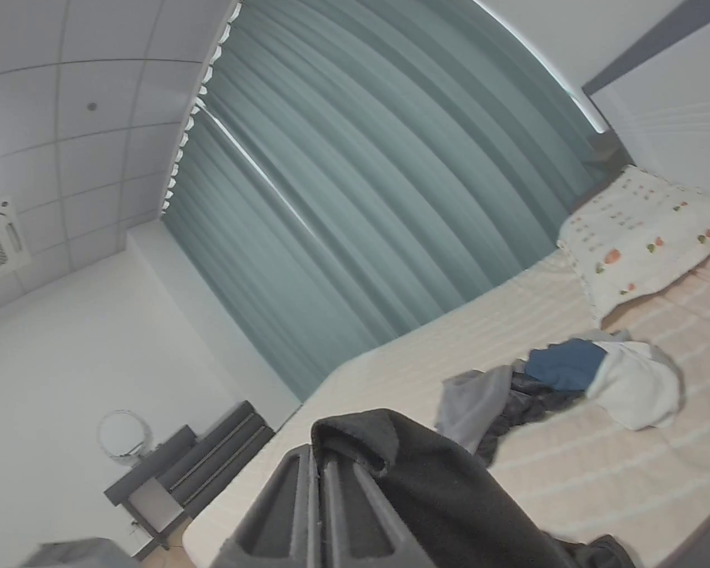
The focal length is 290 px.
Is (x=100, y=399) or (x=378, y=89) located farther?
(x=100, y=399)

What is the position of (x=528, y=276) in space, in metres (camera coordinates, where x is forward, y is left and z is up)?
(1.131, -0.728, 0.037)

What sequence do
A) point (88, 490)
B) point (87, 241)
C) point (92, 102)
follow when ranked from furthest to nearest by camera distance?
point (87, 241)
point (88, 490)
point (92, 102)

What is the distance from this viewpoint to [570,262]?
2.986 feet

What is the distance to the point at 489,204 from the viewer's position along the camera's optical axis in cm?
147.7

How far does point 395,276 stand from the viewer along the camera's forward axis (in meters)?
1.915

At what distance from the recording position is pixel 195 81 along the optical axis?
73.62 inches

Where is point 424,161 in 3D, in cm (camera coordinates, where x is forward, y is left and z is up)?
(153.5, -39.7, 67.2)

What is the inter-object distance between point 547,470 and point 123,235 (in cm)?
388.5

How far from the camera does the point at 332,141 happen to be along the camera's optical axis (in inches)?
67.58

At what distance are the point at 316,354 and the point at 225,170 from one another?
183.7 centimetres

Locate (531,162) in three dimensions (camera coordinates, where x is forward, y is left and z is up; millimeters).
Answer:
(1298, -895, 606)

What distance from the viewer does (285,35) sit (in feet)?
4.937

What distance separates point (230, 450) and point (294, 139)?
9.154 feet

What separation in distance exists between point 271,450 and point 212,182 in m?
2.260

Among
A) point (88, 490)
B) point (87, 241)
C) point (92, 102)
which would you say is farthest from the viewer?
point (87, 241)

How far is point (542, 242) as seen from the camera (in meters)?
1.418

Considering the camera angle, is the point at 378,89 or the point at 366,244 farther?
the point at 366,244

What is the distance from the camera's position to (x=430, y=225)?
167.2 cm

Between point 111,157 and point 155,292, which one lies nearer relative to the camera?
point 111,157

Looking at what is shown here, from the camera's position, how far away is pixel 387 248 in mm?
1864

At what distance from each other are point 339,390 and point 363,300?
748 millimetres

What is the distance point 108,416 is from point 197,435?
0.942 metres
